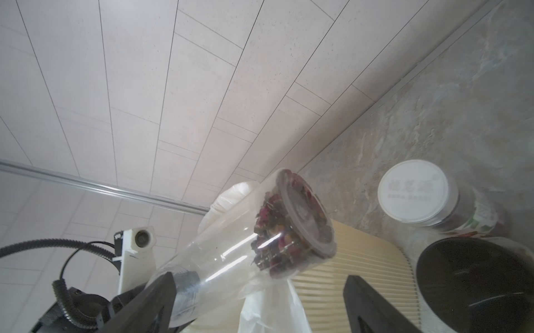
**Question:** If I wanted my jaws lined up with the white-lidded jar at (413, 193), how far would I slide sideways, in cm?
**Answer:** right by 15.8

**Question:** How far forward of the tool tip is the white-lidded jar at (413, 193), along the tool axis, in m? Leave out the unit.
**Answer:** 0.104

